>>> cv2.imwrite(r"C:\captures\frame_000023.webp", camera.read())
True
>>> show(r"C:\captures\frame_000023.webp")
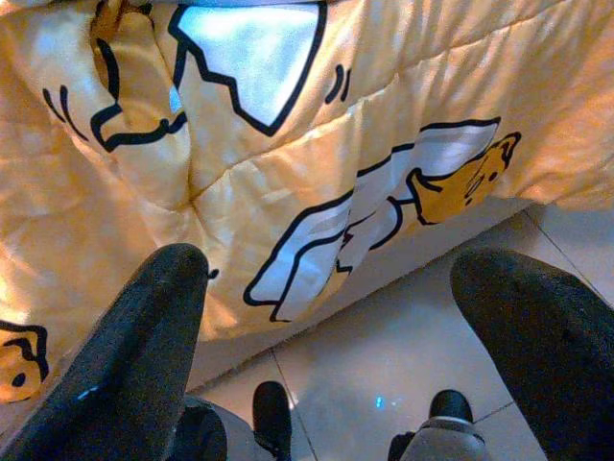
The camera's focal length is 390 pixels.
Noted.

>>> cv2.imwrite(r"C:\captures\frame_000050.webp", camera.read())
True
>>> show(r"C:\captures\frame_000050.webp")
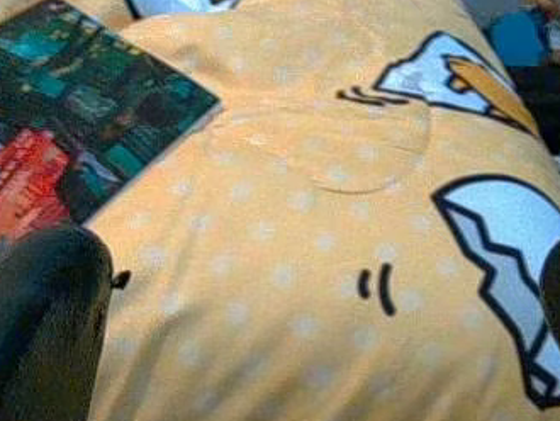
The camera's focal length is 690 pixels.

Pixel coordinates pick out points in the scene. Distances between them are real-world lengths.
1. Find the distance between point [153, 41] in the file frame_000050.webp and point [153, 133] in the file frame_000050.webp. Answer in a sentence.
The direct distance between point [153, 41] in the file frame_000050.webp and point [153, 133] in the file frame_000050.webp works out to 101 mm.
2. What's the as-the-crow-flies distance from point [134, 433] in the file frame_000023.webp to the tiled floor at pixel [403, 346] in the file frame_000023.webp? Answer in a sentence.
Taking depth into account, point [134, 433] in the file frame_000023.webp and the tiled floor at pixel [403, 346] in the file frame_000023.webp are 676 mm apart.
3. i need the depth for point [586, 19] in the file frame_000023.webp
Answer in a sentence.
The distance between the lens and point [586, 19] in the file frame_000023.webp is 313 mm.
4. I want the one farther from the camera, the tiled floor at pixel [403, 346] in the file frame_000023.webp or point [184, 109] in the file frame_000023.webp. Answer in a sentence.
Comparing point [184, 109] in the file frame_000023.webp and the tiled floor at pixel [403, 346] in the file frame_000023.webp, the more distant object is the tiled floor at pixel [403, 346] in the file frame_000023.webp.
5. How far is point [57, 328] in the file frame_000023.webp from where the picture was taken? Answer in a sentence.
The depth of point [57, 328] in the file frame_000023.webp is 269 mm.
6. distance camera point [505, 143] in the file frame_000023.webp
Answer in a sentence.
In camera coordinates, point [505, 143] in the file frame_000023.webp has a depth of 398 mm.
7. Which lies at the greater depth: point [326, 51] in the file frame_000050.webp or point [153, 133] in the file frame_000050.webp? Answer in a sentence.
Of point [326, 51] in the file frame_000050.webp and point [153, 133] in the file frame_000050.webp, the more distant from the viewpoint is point [326, 51] in the file frame_000050.webp.
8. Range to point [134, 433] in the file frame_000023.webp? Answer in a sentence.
The camera's distance to point [134, 433] in the file frame_000023.webp comes out to 61 mm.
